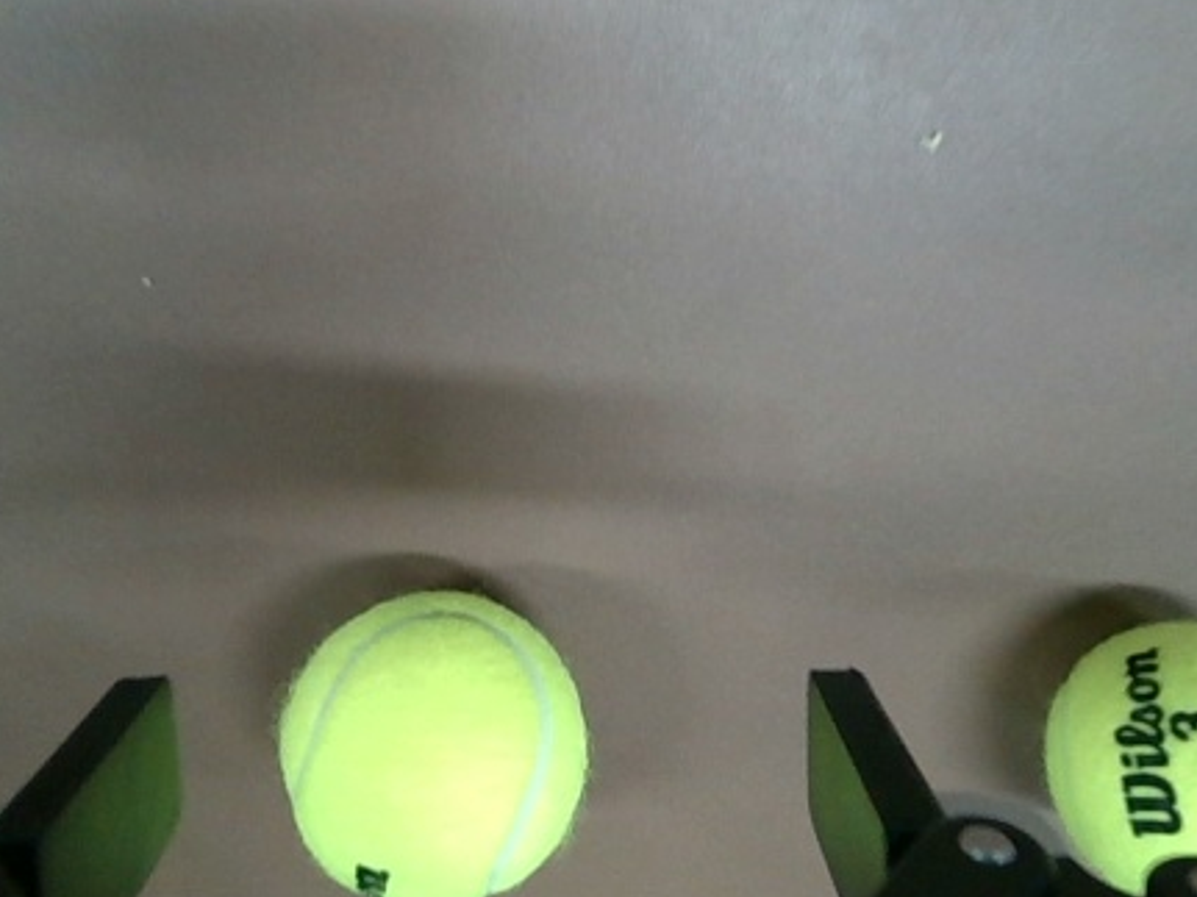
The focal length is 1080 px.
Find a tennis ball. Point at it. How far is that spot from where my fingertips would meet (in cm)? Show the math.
Where the fingertips would meet: at (494, 695), depth ~ 16.4 cm
Tennis ball: at (431, 723), depth ~ 21.4 cm
Ahead = object depth - fingertip depth = 21.4 - 16.4 = 5.0 cm
Right of the fingertips ~ -1.6 cm
Down from the fingertips ~ 2.4 cm
Straight-line distance = sqrt(ahead**2 + right**2 + down**2) = sqrt(5.0**2 + (-1.6)**2 + 2.4**2) = 5.8 cm
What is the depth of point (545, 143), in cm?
24.1
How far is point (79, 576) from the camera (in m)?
0.261
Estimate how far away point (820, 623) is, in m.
0.271
